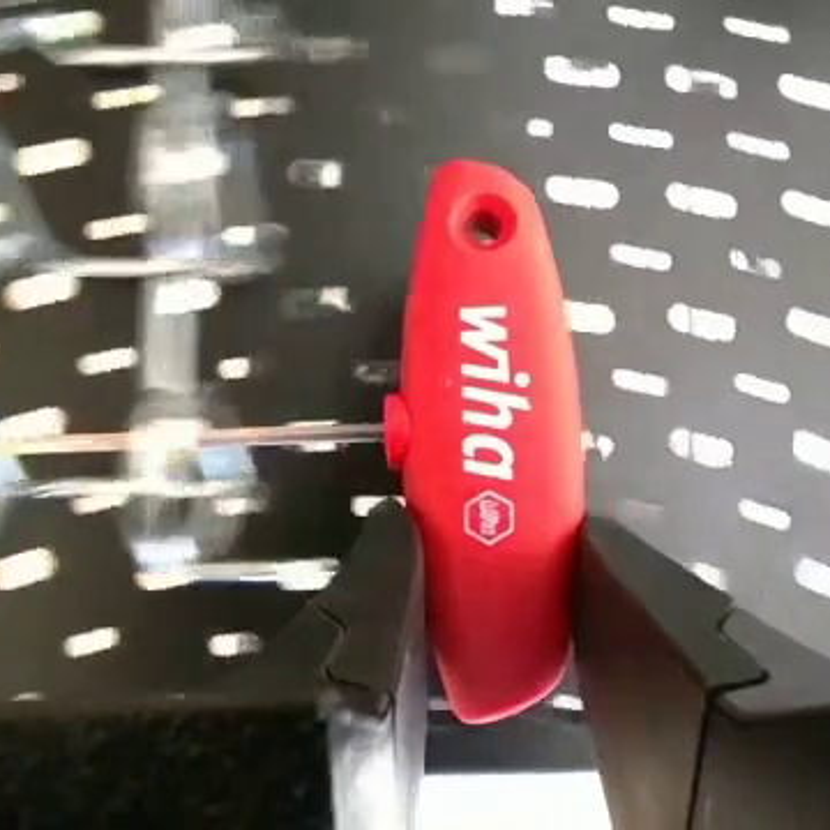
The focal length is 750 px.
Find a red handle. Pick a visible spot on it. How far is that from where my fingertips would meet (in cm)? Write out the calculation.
Where the fingertips would meet: pixel (504, 548), depth ≈ 10.9 cm
Red handle: pixel (483, 416), depth ≈ 9.6 cm
Ahead = object depth − fingertip depth = 9.6 − 10.9 = -1.3 cm
Right of the fingertips ≈ -0.4 cm
Down from the fingertips ≈ -1.9 cm
Straight-line distance = √(ahead² + right² + down²) = √((-1.3)² + (-0.4)² + (-1.9)²) = 2.3 cm
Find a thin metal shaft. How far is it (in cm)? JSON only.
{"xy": [310, 434], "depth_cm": 14.0}
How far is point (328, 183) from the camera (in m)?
0.145
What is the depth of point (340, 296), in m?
0.143
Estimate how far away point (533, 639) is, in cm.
9.5
